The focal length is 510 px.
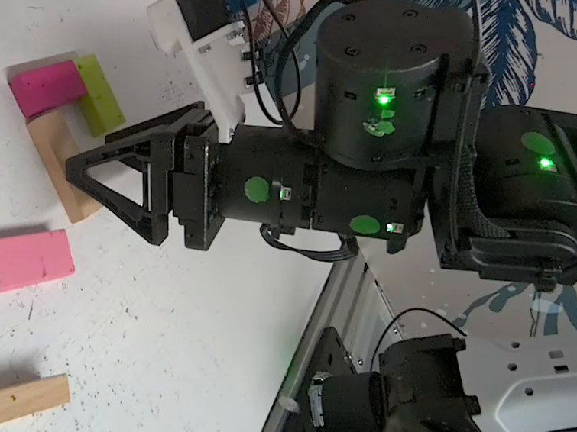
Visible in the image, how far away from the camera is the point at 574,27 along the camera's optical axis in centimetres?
64.1

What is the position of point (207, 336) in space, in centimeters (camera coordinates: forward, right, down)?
(45.8, -7.2, 9.6)

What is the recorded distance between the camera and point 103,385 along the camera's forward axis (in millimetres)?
340

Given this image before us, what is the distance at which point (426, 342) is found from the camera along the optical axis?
1.735 ft

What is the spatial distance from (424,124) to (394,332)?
63.5 cm

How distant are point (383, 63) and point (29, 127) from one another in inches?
9.22

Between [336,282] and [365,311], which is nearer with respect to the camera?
[336,282]

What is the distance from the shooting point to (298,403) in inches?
21.51

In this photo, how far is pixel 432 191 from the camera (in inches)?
12.14

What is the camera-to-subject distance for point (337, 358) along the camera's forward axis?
640 millimetres

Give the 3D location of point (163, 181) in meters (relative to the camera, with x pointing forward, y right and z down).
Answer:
(0.292, -0.071, -0.018)

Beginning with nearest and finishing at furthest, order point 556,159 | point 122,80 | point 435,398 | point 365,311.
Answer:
point 556,159 → point 122,80 → point 435,398 → point 365,311

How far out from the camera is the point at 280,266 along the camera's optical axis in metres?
0.61

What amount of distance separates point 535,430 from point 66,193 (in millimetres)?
386

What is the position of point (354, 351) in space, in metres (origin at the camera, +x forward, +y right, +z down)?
(0.716, 0.070, 0.152)

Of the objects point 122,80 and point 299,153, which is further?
point 122,80

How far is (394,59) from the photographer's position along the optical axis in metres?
0.24

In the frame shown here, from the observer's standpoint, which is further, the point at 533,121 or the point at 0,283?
the point at 533,121

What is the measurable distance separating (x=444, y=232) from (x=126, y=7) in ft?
1.17

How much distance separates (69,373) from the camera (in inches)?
12.47

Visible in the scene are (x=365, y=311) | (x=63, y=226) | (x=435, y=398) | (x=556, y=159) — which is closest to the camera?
(x=556, y=159)

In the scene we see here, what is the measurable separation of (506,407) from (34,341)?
0.36 m

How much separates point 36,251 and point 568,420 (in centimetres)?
39.7
